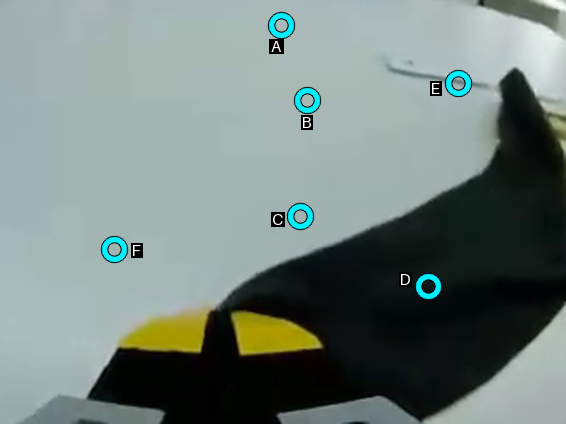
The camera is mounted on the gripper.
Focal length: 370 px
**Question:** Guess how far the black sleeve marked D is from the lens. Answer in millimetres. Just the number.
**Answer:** 174

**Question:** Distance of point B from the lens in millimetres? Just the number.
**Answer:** 322

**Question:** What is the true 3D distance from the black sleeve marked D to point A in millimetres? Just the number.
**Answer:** 421

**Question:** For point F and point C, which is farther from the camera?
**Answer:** point C

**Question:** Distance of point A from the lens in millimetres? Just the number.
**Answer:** 467

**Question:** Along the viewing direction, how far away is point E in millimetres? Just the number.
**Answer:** 375

